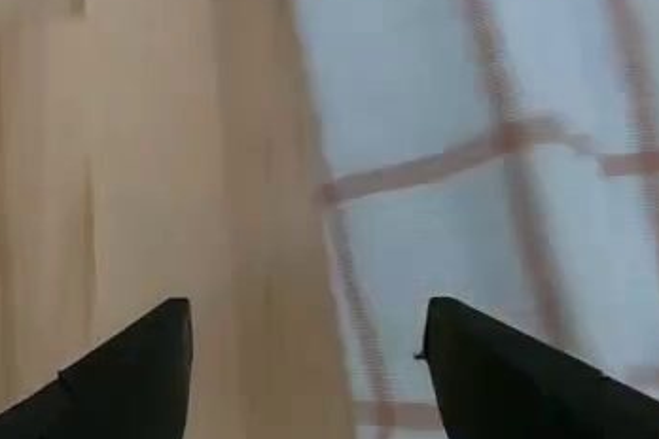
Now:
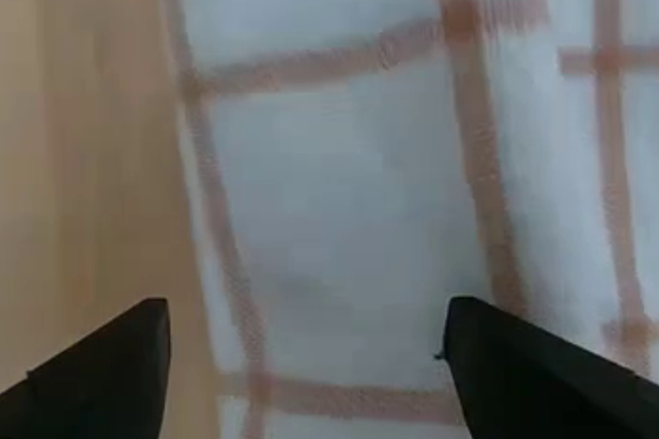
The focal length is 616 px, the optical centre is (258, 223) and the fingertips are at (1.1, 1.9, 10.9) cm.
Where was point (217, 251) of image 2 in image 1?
[350, 312]
